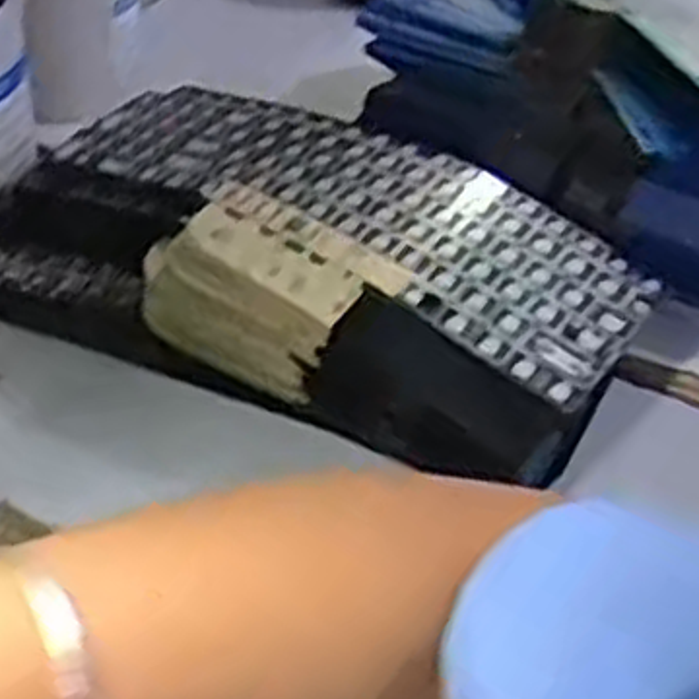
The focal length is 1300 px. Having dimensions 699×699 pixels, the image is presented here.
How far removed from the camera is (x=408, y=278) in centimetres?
63.1

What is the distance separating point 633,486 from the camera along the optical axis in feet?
2.26

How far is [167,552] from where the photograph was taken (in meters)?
0.34

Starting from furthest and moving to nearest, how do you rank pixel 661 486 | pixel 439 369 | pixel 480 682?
pixel 661 486 > pixel 439 369 > pixel 480 682

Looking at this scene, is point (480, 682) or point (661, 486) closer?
point (480, 682)

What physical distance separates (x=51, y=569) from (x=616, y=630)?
13.7cm

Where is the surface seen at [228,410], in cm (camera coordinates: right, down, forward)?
(-6.4, 3.2, 68.7)

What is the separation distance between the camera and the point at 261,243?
640 millimetres

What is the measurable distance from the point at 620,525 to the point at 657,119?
382 mm

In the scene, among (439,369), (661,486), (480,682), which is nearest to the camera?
(480,682)

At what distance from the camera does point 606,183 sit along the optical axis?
29.61 inches

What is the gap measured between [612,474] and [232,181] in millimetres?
249

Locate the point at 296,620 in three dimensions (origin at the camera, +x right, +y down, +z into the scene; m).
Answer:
(-0.014, 0.070, 0.337)

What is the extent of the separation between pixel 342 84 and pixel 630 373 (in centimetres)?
32.8

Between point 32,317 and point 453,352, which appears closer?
point 453,352

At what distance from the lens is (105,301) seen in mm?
684

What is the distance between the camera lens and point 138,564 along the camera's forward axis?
1.089ft

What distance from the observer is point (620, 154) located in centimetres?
72.8

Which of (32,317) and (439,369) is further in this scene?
(32,317)

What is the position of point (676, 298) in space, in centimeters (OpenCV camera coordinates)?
(18.2, -2.8, 75.7)

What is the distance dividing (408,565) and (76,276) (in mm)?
381

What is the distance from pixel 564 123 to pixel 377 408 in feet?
0.72

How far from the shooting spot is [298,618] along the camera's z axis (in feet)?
1.11
